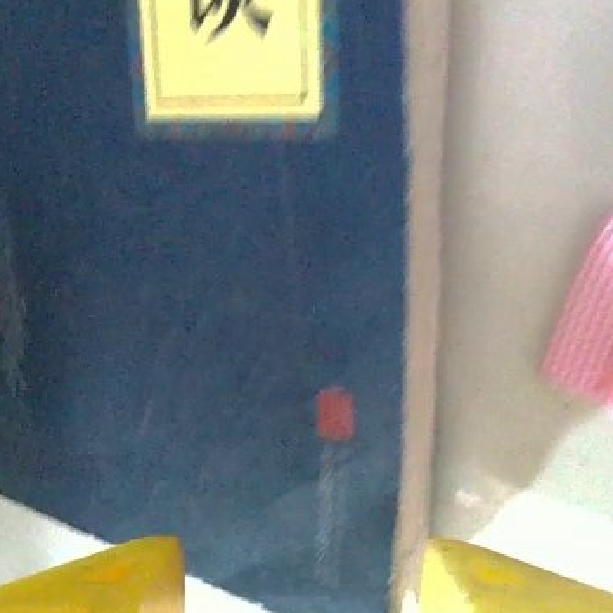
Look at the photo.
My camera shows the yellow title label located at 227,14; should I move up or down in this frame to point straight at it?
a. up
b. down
a
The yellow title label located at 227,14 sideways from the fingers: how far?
1.0 cm left.
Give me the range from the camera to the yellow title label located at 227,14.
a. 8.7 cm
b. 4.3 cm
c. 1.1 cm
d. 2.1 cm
a
